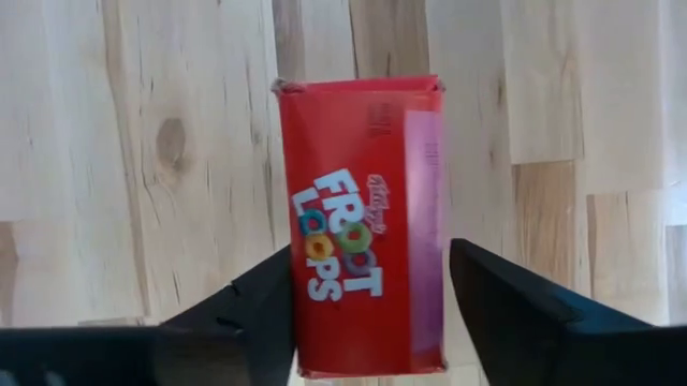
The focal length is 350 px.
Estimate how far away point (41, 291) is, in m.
0.206
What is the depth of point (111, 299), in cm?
20.6
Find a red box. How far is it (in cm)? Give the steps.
Position in the image: (361, 124)
Edge pixels: (291, 229), (439, 225)
Size in pixels = √((439 − 291)² + (229 − 225)²) = 148 px
Physical size ≈ 3.4 cm
Depth = focal length × physical size / size in pixels = 350 × 3.4 / 148 = 8.0 cm
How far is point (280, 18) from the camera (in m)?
0.201
